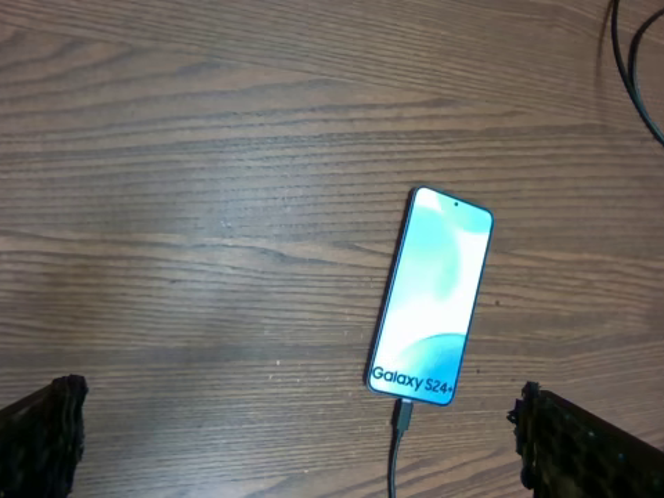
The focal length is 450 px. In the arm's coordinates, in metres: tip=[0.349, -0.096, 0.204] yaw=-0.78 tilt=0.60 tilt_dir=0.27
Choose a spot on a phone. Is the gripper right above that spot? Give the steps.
Phone: at (414, 364)
Spot straight below the gripper: (203, 316)
Offset right in the picture ≈ 0.152 m
Offset up in the picture ≈ -0.037 m
Picture right, in the arm's axes = (cos(yaw), sin(yaw)) = (cos(-0.78), sin(-0.78)) = (0.711, -0.703)
Picture up, in the arm's axes = (-sin(yaw), cos(yaw)) = (0.703, 0.711)
Move = offset right × picture right + offset up × picture up = 0.152 × (0.711, -0.703) + (-0.037) × (0.703, 0.711) = (0.082, -0.133) m
Goal = tip + move = (0.349, -0.096) + (0.082, -0.133) = (0.431, -0.229) m
Distance to move = √(0.082² + (-0.133)²) = 0.156 m
Lined up (within 0.02 m)? 0.156 ≥ 0.02, so no
